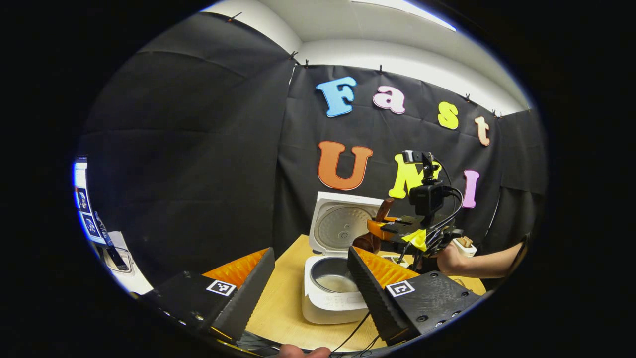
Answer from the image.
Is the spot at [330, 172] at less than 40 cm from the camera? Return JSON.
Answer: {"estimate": false}
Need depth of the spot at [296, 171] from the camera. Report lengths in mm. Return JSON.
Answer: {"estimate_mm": 953}
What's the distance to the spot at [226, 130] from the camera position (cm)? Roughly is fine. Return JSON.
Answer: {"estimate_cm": 60}
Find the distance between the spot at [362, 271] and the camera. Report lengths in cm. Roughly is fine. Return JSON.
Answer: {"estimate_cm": 10}
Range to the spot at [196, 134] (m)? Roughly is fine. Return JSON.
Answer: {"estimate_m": 0.48}
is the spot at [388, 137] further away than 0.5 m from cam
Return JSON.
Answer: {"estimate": true}
